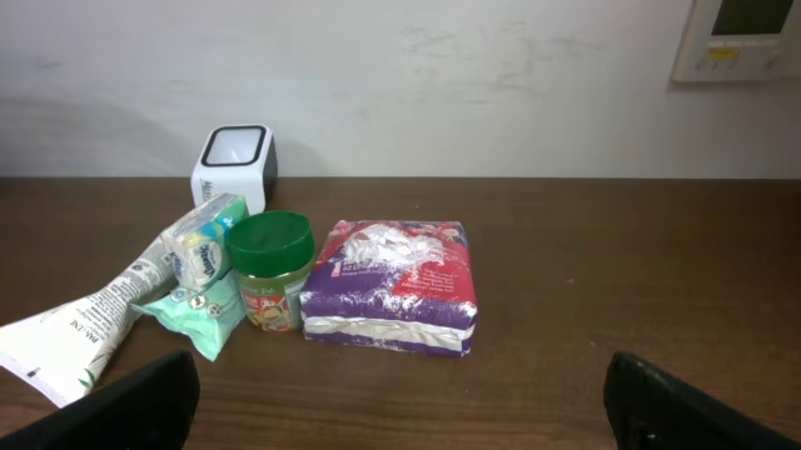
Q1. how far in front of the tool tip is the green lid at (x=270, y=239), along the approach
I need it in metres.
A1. 0.208

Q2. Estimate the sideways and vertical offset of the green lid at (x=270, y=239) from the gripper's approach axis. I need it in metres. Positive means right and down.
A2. (-0.099, 0.070)

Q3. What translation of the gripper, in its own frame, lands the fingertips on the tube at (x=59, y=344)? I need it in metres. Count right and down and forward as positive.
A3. (-0.234, 0.120, 0.144)

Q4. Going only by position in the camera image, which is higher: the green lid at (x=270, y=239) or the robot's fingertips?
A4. The green lid at (x=270, y=239)

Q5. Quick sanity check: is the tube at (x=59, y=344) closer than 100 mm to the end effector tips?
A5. No

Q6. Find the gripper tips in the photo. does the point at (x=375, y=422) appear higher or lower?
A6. Lower

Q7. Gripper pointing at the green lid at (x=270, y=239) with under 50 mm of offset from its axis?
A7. No

